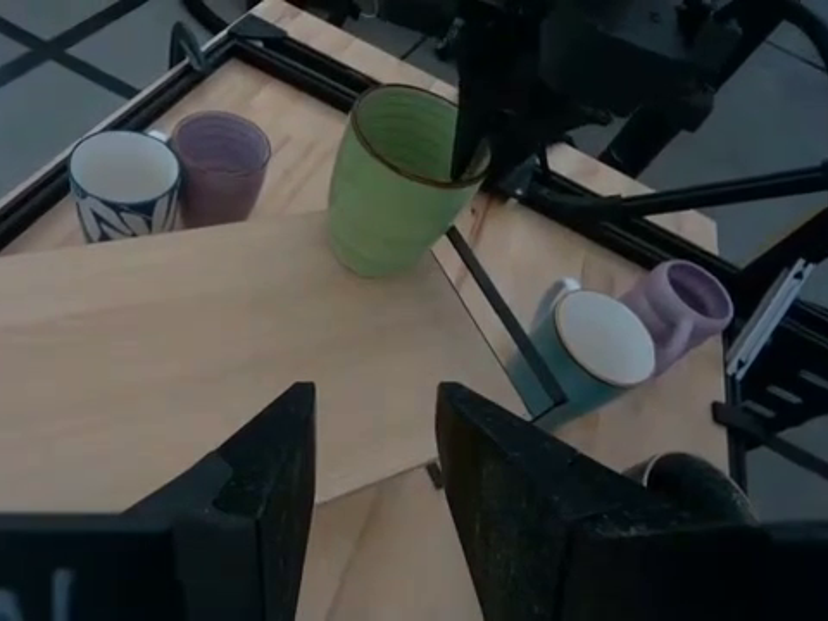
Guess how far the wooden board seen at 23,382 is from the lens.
28.6 cm
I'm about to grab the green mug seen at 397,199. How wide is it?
7.8 cm
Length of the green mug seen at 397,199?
12.2 cm
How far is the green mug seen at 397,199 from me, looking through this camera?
31.4 cm
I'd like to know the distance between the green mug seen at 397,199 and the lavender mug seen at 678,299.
37.3 cm
